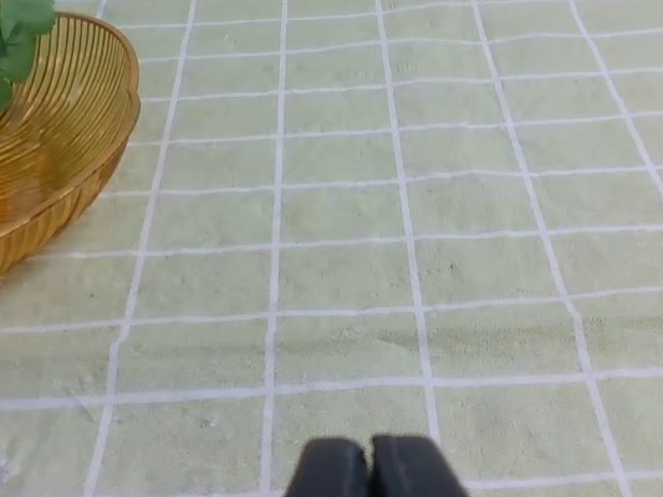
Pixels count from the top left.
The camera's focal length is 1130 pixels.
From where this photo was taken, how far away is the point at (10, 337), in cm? 37 cm
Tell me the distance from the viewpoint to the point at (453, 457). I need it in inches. 12 in
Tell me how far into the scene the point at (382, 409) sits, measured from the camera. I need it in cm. 33 cm
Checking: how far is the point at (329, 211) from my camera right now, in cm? 42 cm
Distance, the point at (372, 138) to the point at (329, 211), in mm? 56 mm
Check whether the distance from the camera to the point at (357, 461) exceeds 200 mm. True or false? false
